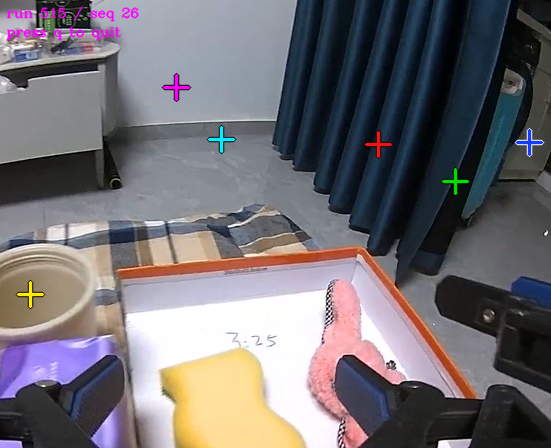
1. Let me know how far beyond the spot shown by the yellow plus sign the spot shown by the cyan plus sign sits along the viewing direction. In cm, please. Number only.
149.7
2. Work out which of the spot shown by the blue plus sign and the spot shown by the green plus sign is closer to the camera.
spot shown by the green plus sign
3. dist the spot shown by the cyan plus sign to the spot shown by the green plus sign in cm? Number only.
106.2
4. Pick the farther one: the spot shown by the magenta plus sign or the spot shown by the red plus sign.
spot shown by the magenta plus sign
